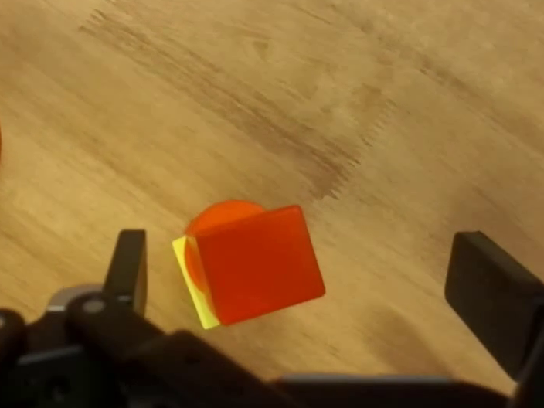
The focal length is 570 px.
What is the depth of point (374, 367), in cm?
24.7
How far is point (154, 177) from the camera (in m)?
0.25
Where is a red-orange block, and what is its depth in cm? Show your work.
Position in the image: (251, 253)
Edge pixels: (237, 214), (268, 312)
Size in the image = sqrt((268 - 237)^2 + (312 - 214)^2) = 103 px
Actual size ≈ 2.9 cm
Distance from the camera = focal length * actual size / size in the image = 570 * 2.9 / 103 = 16.0 cm
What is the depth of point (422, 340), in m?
0.25
